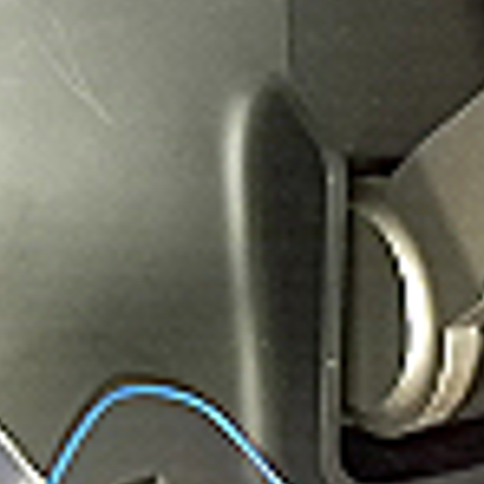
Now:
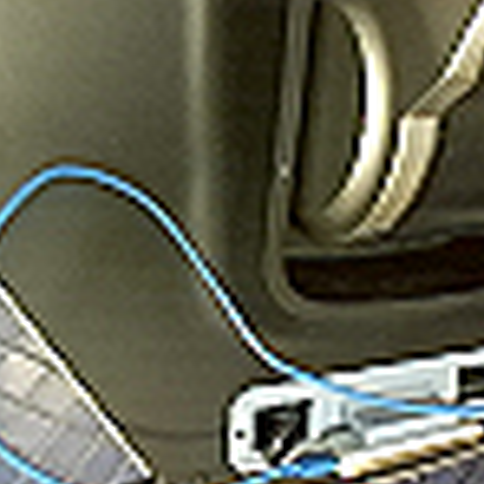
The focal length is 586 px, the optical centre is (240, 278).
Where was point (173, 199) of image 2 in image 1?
[225, 398]
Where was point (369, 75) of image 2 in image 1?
[408, 283]
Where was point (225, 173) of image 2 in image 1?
[274, 368]
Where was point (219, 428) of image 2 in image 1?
out of view
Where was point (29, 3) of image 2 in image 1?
[86, 239]
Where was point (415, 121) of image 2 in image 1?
[459, 329]
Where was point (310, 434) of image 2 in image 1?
out of view
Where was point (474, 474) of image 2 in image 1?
out of view
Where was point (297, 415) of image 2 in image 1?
out of view
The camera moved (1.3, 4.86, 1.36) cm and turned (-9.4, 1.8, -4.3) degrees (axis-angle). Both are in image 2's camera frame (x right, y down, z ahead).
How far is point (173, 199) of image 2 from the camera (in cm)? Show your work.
Match in image 1: (225, 398)
Lens distortion: small
With the camera's turn undone = (225, 398) rotated by (9.4, -1.8, 4.3) degrees = (202, 298)
Disparity in y = 298 − 199 = 99 px
Pixels from centre = 298 − 278 = 20 px
Depth = (focal length × move down − pixels from centre × move ahead) / disparity = (586 × 4.86 − 20 × 1.36) / 99 = (2847.96 − 27.2) / 99 = 2820.76 / 99 = 28.5 cm
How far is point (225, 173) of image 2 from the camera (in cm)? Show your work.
Match in image 1: (274, 368)
Lens distortion: small
With the camera's turn undone = (274, 368) rotated by (9.4, -1.8, 4.3) degrees = (252, 273)
Disparity in y = 273 − 173 = 100 px
Pixels from centre = 273 − 278 = -5 px
Depth = (focal length × move down − pixels from centre × move ahead) / disparity = (586 × 4.86 − (-5) × 1.36) / 100 = (2847.96 − (-6.8)) / 100 = 2854.76 / 100 = 28.5 cm
